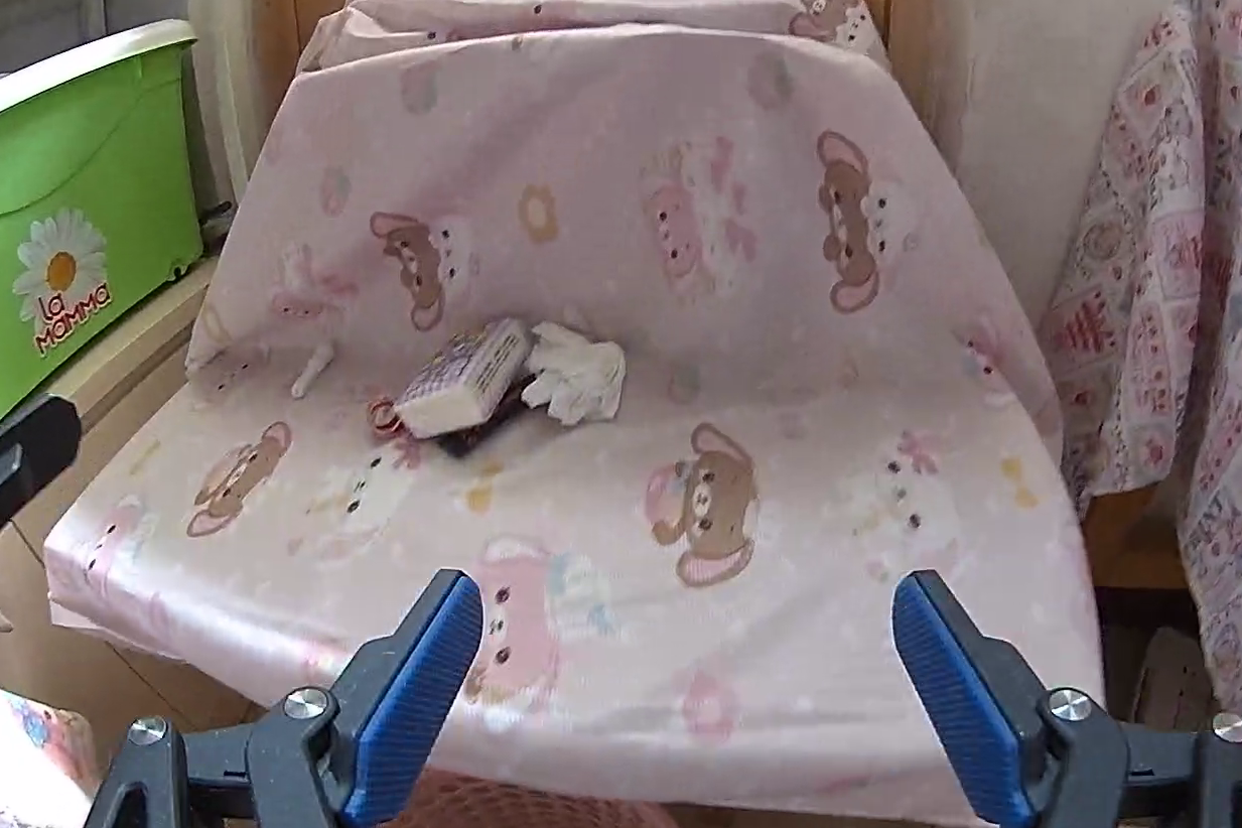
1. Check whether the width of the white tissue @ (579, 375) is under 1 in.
Nope.
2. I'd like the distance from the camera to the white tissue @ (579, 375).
326 mm.
